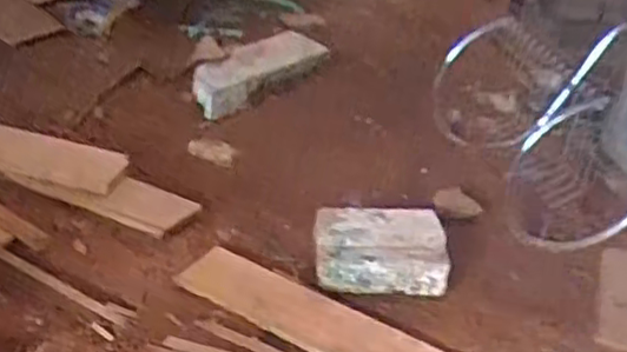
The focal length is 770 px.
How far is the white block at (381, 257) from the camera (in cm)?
105.1
